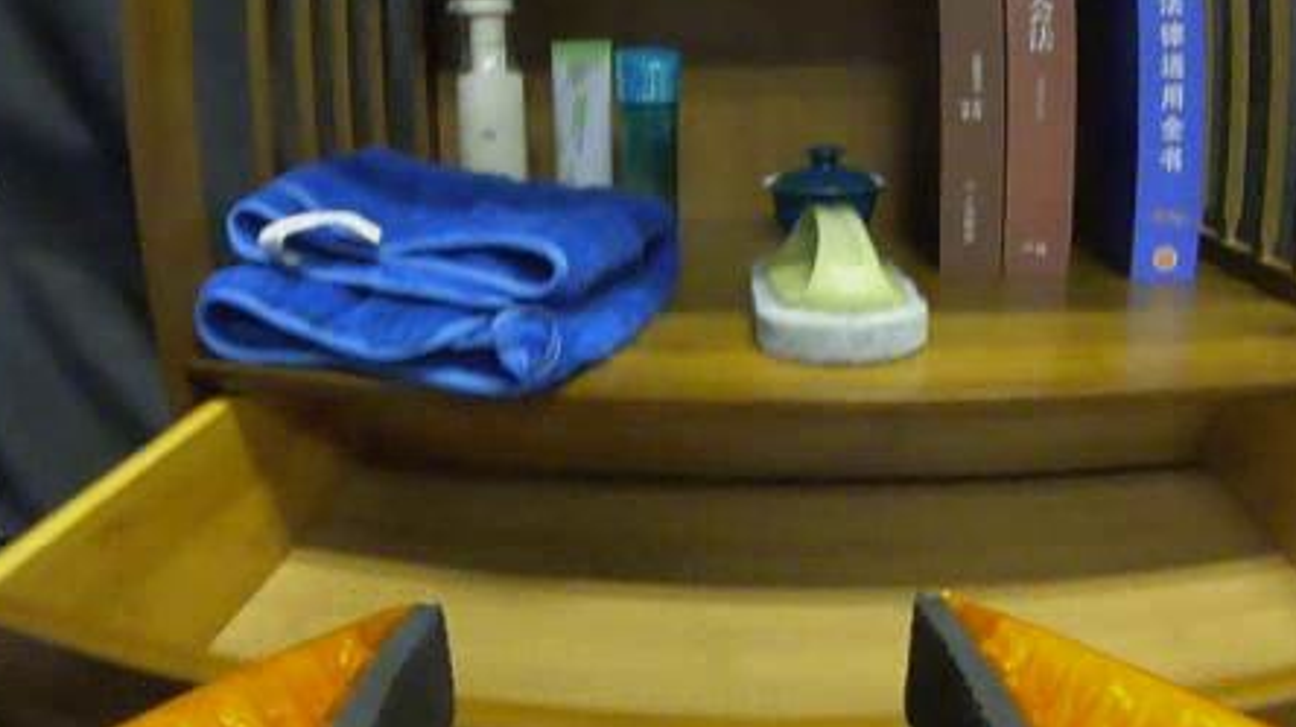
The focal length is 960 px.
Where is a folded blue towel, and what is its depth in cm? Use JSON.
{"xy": [433, 270], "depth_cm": 37.5}
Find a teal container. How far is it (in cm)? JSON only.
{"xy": [649, 118], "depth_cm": 57.0}
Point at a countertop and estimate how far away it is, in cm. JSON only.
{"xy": [1040, 348], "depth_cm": 37.8}
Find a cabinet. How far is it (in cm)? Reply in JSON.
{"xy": [786, 21], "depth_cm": 65.6}
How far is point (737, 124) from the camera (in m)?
0.674
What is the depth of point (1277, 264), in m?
0.437
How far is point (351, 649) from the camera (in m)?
0.120
